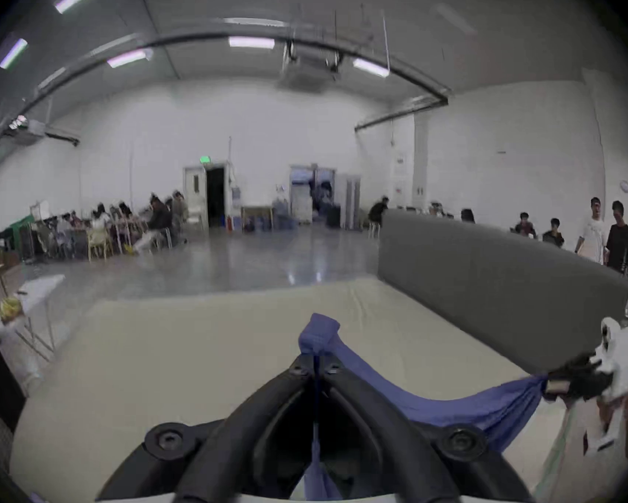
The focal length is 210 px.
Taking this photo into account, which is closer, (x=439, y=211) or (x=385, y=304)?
(x=385, y=304)

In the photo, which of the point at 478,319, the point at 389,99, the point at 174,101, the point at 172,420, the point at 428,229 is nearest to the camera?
the point at 172,420

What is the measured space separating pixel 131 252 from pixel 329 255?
4.47 m

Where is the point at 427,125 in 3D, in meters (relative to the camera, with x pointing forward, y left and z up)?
(6.464, -4.389, 4.955)

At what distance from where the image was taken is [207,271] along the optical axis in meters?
3.03

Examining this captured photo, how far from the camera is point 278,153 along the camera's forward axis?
6398 millimetres

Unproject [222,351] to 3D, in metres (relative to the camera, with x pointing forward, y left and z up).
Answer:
(0.699, 0.354, -0.385)

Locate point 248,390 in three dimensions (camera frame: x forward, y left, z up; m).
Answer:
(0.540, 0.207, -0.432)

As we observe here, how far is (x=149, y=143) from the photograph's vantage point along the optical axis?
15.615 ft

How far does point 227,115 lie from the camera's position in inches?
214.67

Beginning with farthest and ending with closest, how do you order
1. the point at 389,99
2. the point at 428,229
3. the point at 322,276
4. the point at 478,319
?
the point at 389,99 > the point at 322,276 > the point at 428,229 > the point at 478,319

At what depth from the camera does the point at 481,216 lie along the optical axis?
16.508ft

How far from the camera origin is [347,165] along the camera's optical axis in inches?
286.11

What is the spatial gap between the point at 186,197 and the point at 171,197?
1610 mm

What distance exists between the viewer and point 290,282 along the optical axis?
114.89 inches

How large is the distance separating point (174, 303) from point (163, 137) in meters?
6.85

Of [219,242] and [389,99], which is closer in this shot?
[219,242]

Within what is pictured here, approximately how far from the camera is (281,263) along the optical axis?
11.844 ft

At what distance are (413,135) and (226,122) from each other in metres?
6.51

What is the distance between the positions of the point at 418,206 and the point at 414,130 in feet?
9.54

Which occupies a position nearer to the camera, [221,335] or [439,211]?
[221,335]

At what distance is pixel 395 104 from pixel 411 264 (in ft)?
29.12

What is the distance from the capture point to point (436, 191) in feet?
21.60
